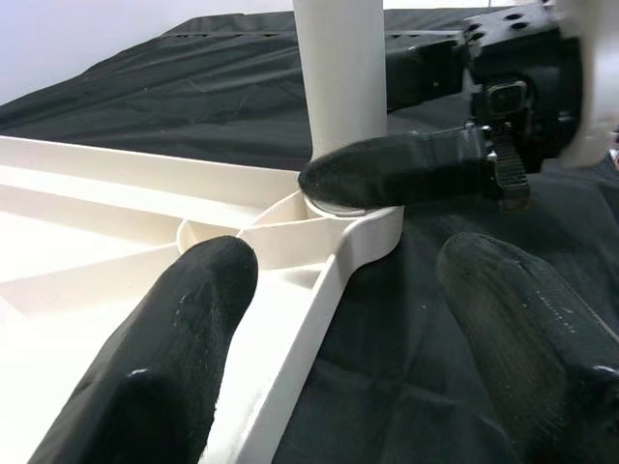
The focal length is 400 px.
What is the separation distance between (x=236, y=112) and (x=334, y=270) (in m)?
0.24

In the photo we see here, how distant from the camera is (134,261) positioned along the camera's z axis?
0.18m

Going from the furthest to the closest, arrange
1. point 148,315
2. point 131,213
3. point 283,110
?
1. point 283,110
2. point 131,213
3. point 148,315

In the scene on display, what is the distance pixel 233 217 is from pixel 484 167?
129 mm

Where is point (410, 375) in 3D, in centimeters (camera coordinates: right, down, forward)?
(3.8, 5.7, 15.4)

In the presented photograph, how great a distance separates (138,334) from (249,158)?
23.3cm

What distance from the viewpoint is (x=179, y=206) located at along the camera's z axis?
0.23 metres

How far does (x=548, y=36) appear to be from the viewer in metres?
0.13

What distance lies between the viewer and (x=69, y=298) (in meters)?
0.18

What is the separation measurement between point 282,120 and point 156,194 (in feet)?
0.44

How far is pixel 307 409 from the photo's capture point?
145 mm

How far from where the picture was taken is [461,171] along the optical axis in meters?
0.14

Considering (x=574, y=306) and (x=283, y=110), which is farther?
(x=283, y=110)

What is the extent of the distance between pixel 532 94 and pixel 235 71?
0.37 m

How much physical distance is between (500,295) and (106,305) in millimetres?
173

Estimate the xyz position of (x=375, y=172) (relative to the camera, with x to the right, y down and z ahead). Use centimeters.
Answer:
(2.3, -2.2, 14.8)

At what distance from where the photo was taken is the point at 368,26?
0.476 ft

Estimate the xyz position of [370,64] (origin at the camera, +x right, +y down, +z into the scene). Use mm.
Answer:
(22, -65, 153)

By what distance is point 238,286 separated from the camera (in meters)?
0.09

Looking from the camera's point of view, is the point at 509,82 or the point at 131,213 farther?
the point at 131,213

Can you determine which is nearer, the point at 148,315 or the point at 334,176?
the point at 148,315

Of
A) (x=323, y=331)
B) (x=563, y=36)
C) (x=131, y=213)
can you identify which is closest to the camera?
(x=563, y=36)

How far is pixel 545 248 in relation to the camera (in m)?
0.19
